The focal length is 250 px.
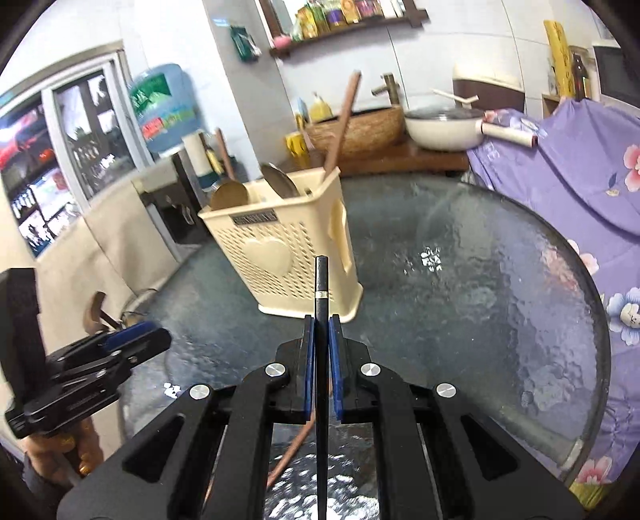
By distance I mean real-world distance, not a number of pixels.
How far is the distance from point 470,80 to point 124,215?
4.943 feet

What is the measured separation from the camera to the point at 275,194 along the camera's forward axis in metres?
0.271

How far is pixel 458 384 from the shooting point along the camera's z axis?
0.574 ft

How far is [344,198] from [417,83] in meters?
0.794

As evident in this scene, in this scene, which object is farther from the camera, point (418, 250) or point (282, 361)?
point (418, 250)

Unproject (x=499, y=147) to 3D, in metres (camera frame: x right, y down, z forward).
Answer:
(0.519, -0.319, 0.516)

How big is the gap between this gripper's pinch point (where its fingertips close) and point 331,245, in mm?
99

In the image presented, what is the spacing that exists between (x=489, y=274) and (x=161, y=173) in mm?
1068

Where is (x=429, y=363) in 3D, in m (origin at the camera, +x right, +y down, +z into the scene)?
(0.105, 0.100, 0.203)

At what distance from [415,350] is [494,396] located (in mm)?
96

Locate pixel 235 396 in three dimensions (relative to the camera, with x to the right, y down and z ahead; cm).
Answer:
(-2.6, 4.2, 6.4)

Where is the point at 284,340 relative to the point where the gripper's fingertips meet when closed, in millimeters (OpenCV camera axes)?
(-43, 61, 147)

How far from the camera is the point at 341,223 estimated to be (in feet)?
0.780

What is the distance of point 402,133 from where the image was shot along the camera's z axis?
0.790 metres

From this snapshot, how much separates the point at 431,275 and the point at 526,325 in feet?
0.460

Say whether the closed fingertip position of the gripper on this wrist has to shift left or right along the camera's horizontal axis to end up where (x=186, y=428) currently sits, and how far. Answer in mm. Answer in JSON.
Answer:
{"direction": "left", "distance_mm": 38}

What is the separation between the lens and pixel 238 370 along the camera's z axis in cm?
25.6

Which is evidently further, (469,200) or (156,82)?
(156,82)

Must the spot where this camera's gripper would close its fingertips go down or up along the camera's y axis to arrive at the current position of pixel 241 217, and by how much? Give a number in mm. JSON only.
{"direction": "up", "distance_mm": 73}

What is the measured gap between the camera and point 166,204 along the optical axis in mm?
928

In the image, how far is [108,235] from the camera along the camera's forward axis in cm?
77.9

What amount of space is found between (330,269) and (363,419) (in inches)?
6.57

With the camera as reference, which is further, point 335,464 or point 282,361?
point 335,464

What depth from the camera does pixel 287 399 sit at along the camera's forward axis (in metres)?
0.069

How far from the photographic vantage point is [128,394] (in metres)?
0.245

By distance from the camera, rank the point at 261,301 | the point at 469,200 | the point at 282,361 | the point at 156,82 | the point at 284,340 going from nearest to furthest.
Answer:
1. the point at 282,361
2. the point at 284,340
3. the point at 261,301
4. the point at 469,200
5. the point at 156,82

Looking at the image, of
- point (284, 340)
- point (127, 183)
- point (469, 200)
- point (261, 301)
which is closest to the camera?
point (284, 340)
